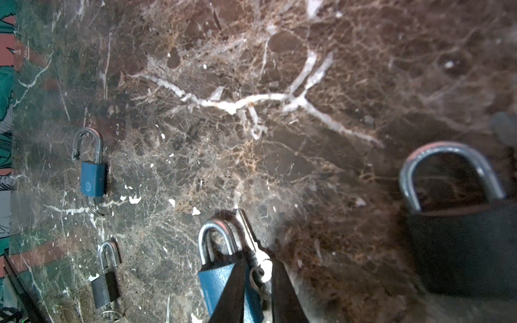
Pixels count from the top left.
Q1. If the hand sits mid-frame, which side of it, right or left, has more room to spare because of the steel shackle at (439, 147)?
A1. left

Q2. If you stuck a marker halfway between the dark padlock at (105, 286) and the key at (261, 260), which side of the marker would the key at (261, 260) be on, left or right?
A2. right

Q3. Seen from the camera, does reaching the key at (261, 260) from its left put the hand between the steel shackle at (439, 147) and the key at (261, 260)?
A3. no

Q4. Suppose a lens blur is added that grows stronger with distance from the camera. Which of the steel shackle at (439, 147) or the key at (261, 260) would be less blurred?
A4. the steel shackle

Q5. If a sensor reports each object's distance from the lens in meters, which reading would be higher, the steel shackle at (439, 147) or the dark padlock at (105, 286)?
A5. the dark padlock

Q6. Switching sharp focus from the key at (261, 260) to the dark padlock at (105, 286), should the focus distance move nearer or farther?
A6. farther

